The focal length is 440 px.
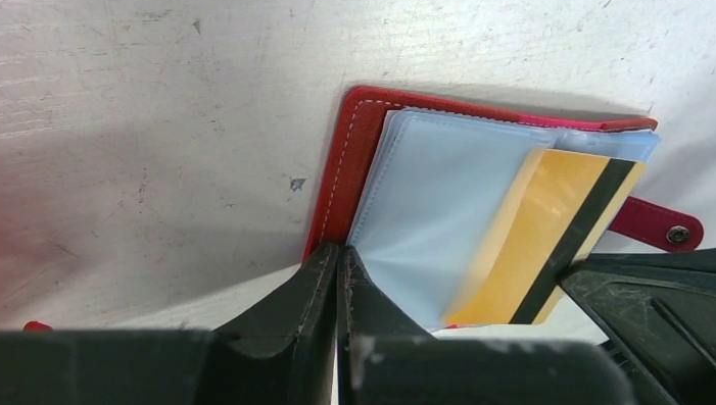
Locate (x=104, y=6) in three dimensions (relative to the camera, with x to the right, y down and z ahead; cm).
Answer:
(-5.0, -3.8, 8.5)

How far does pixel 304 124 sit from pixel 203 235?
0.04 m

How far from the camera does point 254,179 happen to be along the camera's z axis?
12.4cm

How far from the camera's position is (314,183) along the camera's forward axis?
0.13 m

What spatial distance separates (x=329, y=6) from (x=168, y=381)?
0.10 m

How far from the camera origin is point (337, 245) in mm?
141

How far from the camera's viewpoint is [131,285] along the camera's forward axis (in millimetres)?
125

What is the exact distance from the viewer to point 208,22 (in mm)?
96

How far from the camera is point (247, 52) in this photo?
10.3 centimetres

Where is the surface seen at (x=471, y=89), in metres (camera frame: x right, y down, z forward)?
(0.036, -0.036, 0.142)

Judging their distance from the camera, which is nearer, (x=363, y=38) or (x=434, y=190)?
(x=363, y=38)

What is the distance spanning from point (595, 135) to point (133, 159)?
155 mm

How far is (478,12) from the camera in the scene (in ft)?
0.41

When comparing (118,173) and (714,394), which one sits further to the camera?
(714,394)

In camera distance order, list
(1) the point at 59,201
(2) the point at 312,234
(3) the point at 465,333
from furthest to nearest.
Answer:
1. (3) the point at 465,333
2. (2) the point at 312,234
3. (1) the point at 59,201

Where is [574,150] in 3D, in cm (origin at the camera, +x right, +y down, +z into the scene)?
(7.8, -1.9, 15.9)

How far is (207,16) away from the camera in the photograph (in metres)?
0.10

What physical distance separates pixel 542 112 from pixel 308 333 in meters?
0.13

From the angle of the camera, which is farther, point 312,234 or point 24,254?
point 312,234

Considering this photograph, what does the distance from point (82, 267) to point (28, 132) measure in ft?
0.13

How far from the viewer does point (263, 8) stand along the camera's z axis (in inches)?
3.91

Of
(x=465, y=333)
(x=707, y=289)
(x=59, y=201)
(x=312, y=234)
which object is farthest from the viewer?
(x=465, y=333)

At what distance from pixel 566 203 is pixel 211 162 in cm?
12.4
